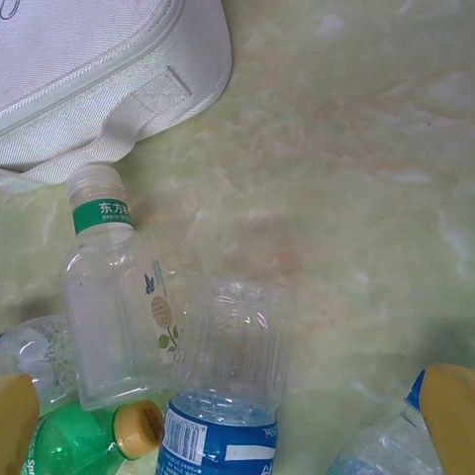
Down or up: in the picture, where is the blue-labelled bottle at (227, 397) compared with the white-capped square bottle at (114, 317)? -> down
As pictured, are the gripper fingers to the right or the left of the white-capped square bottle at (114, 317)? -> right
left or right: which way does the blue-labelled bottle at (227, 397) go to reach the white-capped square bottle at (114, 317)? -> left
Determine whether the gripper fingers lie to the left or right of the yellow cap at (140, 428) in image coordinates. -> right
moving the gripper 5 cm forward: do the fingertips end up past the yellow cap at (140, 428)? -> No
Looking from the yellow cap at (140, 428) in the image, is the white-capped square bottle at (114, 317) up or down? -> up
